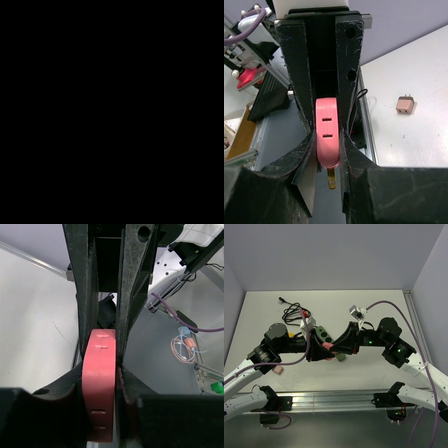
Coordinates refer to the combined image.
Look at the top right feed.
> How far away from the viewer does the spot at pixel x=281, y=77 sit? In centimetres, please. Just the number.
77.6
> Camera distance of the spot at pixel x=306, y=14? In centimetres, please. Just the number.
14.0
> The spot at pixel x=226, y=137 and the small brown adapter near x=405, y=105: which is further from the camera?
spot at pixel x=226, y=137
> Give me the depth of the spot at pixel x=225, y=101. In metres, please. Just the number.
2.493
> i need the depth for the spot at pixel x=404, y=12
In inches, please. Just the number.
25.2
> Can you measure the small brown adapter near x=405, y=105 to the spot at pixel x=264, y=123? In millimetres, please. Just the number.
694
